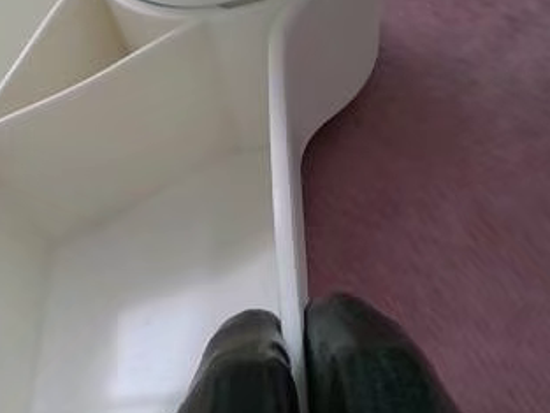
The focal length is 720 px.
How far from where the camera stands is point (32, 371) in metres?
0.143

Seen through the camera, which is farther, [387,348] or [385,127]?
[385,127]

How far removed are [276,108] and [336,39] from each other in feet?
0.090

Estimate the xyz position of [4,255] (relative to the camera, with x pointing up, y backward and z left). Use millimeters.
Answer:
(-10, -145, 56)

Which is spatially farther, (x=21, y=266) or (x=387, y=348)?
(x=21, y=266)

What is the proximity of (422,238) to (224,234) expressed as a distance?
40mm

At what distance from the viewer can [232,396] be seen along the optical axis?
2.66 inches

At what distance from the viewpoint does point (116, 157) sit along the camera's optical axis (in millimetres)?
154

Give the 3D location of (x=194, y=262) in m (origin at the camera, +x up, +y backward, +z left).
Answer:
(-0.012, -0.149, 0.017)

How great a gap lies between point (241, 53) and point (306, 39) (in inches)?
0.56

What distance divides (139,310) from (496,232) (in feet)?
0.236

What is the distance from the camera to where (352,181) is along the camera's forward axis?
14.9 cm

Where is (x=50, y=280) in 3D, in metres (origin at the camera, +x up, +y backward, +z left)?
(-0.016, -0.156, 0.050)

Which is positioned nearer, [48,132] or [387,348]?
[387,348]

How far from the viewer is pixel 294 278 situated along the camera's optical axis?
98 mm

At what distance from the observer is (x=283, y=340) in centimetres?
8.3

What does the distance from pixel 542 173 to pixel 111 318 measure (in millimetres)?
90

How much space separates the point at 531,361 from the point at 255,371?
0.065 meters

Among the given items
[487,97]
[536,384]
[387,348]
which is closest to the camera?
[387,348]

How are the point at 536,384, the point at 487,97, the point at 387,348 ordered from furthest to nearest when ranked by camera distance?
the point at 487,97 → the point at 536,384 → the point at 387,348

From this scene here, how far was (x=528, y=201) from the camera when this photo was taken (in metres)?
0.136

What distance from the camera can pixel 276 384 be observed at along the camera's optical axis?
0.070m

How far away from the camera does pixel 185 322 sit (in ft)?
0.468
